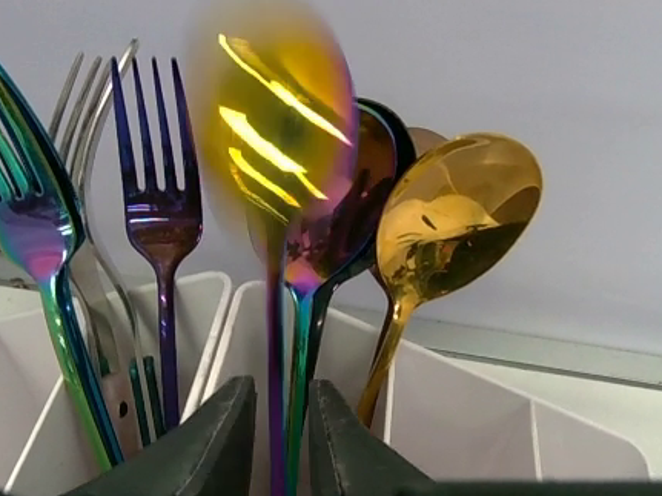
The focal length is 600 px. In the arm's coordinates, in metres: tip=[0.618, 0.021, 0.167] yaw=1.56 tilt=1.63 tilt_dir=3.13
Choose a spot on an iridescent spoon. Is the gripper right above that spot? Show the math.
Iridescent spoon: at (278, 129)
Where the gripper would land: (280, 490)
Error right in the picture ≈ -0.002 m
Error up in the picture ≈ 0.033 m
Picture right, in the arm's axes = (cos(yaw), sin(yaw)) = (cos(1.56), sin(1.56)) = (0.011, 1.000)
Picture up, in the arm's axes = (-sin(yaw), cos(yaw)) = (-1.000, 0.011)
Move = error right · picture right + error up · picture up = -0.002 · (0.011, 1.000) + 0.033 · (-1.000, 0.011) = (-0.033, -0.002) m
Target = tip + move = (0.618, 0.021) + (-0.033, -0.002) = (0.585, 0.019) m
Distance to move = √((-0.033)² + (-0.002)²) = 0.033 m
Lined up (within 0.02 m)? 0.033 ≥ 0.02, so no
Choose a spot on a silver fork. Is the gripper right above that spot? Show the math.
Silver fork: at (94, 99)
Where the gripper would land: (280, 490)
Error right in the picture ≈ -0.055 m
Error up in the picture ≈ 0.069 m
Picture right, in the arm's axes = (cos(yaw), sin(yaw)) = (cos(1.56), sin(1.56)) = (0.011, 1.000)
Picture up, in the arm's axes = (-sin(yaw), cos(yaw)) = (-1.000, 0.011)
Move = error right · picture right + error up · picture up = -0.055 · (0.011, 1.000) + 0.069 · (-1.000, 0.011) = (-0.070, -0.054) m
Target = tip + move = (0.618, 0.021) + (-0.070, -0.054) = (0.548, -0.033) m
Distance to move = √((-0.070)² + (-0.054)²) = 0.088 m
Lined up (within 0.02 m)? 0.088 ≥ 0.02, so no
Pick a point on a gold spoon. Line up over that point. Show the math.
Gold spoon: at (460, 214)
Where the gripper would land: (280, 490)
Error right in the picture ≈ 0.044 m
Error up in the picture ≈ 0.035 m
Picture right, in the arm's axes = (cos(yaw), sin(yaw)) = (cos(1.56), sin(1.56)) = (0.011, 1.000)
Picture up, in the arm's axes = (-sin(yaw), cos(yaw)) = (-1.000, 0.011)
Move = error right · picture right + error up · picture up = 0.044 · (0.011, 1.000) + 0.035 · (-1.000, 0.011) = (-0.035, 0.044) m
Target = tip + move = (0.618, 0.021) + (-0.035, 0.044) = (0.583, 0.065) m
Distance to move = √((-0.035)² + 0.044²) = 0.056 m
Already lined up (within 0.02 m)? 0.056 ≥ 0.02, so no
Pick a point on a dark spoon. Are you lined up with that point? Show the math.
Dark spoon: at (378, 129)
Where the gripper would land: (280, 490)
Error right in the picture ≈ 0.022 m
Error up in the picture ≈ 0.049 m
Picture right, in the arm's axes = (cos(yaw), sin(yaw)) = (cos(1.56), sin(1.56)) = (0.011, 1.000)
Picture up, in the arm's axes = (-sin(yaw), cos(yaw)) = (-1.000, 0.011)
Move = error right · picture right + error up · picture up = 0.022 · (0.011, 1.000) + 0.049 · (-1.000, 0.011) = (-0.049, 0.023) m
Target = tip + move = (0.618, 0.021) + (-0.049, 0.023) = (0.569, 0.044) m
Distance to move = √((-0.049)² + 0.023²) = 0.054 m
Lined up (within 0.02 m)? 0.054 ≥ 0.02, so no
